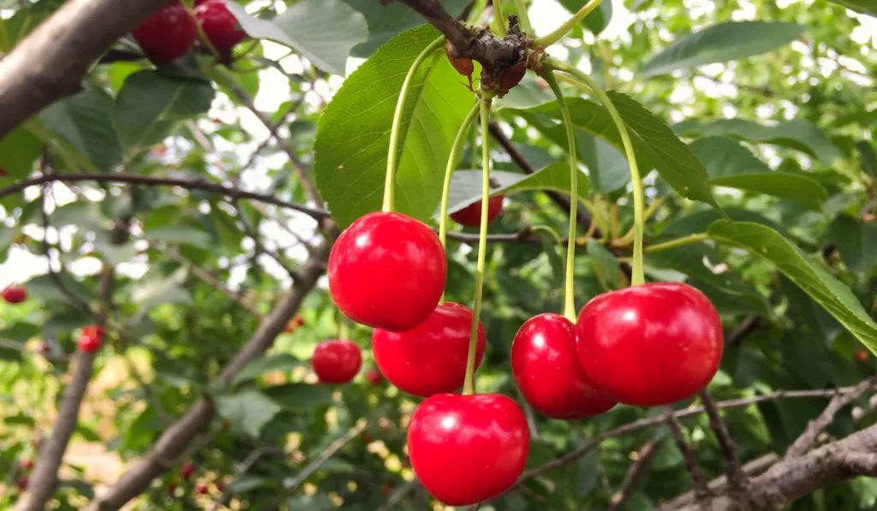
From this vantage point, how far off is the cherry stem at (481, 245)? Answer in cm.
Approximately 17.6 cm.
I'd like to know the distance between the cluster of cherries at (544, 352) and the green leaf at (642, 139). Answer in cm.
Approximately 4.5 cm.
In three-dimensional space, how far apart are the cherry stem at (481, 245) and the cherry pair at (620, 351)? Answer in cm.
My estimate is 3.6 cm.
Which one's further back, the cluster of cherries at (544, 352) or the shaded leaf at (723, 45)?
My answer is the shaded leaf.
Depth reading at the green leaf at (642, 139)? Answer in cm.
Around 17.9 cm.
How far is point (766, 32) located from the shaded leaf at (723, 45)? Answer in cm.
approx 1.4 cm
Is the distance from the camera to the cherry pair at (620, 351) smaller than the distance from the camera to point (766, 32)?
Yes
